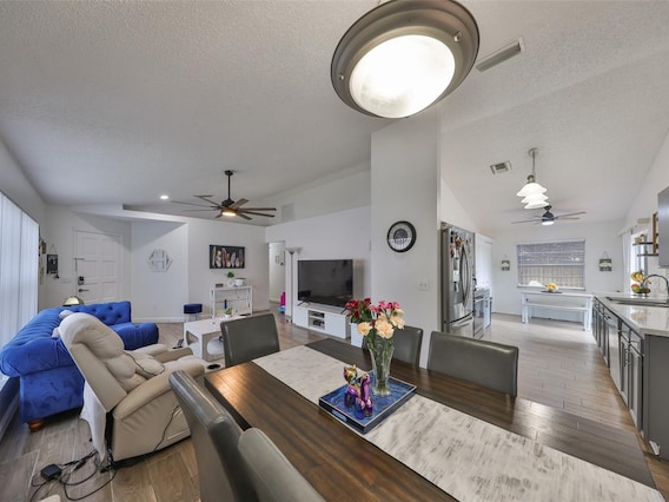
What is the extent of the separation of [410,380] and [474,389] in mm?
322

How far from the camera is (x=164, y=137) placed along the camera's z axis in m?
3.10

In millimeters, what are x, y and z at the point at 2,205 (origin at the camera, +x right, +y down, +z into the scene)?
(-3359, -459, 2803)

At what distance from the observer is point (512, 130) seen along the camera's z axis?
125 inches

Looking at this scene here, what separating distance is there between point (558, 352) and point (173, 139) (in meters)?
6.09

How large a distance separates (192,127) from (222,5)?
5.38 ft

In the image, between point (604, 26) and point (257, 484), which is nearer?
point (257, 484)

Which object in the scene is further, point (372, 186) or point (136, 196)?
point (136, 196)

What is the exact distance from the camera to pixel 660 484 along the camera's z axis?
161 cm

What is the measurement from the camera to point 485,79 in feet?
7.49

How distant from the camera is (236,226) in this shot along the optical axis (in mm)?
7389

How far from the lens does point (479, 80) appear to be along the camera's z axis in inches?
90.5

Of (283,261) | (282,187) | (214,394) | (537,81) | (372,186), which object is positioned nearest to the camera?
(214,394)

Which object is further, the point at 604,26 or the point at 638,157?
the point at 638,157

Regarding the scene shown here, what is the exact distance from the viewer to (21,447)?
2138mm

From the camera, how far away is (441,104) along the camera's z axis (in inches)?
108

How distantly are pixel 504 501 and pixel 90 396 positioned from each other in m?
2.60

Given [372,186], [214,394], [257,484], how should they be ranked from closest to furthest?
[257,484]
[214,394]
[372,186]

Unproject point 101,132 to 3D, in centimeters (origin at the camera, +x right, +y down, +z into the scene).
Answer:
(-245, -125, 289)

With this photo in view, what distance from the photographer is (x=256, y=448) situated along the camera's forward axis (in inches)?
25.0

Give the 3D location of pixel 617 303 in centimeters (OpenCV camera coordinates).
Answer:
(349, 65, 318)

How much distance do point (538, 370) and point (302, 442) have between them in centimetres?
374

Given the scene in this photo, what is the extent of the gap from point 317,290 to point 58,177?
4.42 m
